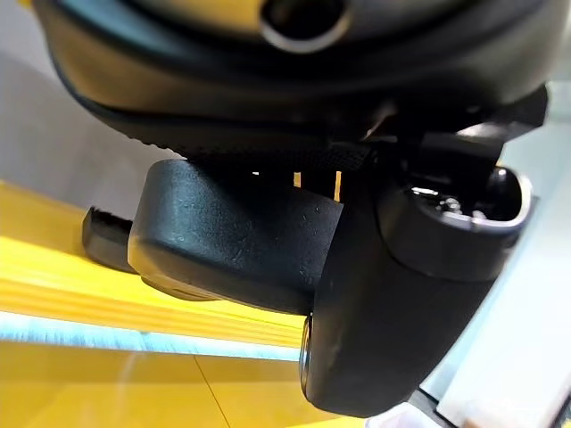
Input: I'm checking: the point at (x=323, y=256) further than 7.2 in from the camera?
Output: No.
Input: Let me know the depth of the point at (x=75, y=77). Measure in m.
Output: 0.054 m.
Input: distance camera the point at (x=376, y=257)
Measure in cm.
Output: 6.4 cm.
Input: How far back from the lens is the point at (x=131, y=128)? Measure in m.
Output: 0.062 m.
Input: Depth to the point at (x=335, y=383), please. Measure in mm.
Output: 82 mm.
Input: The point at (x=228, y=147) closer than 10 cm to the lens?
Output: Yes.
